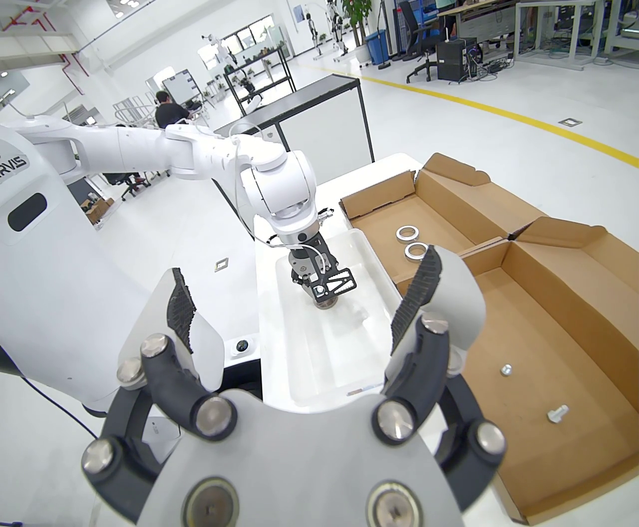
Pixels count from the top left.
Q1. How far is point (373, 360) from me, looking through this camera?
A1. 40.3 cm

Q2. depth check: point (302, 141) vs point (411, 202), which is farther
A2. point (302, 141)

Q3. is point (383, 48) further away than 1000 cm from cam
True or false?
A3. false

Q4. Tell me the distance from the viewpoint to point (309, 216).
A4. 38.4 cm

Q5. Which sits closer to the camera, point (61, 271) or point (414, 29), in this frame?
A5. point (61, 271)

Q6. What's the straight distance from point (414, 29) over to point (383, 48)?
A6. 141.2 cm

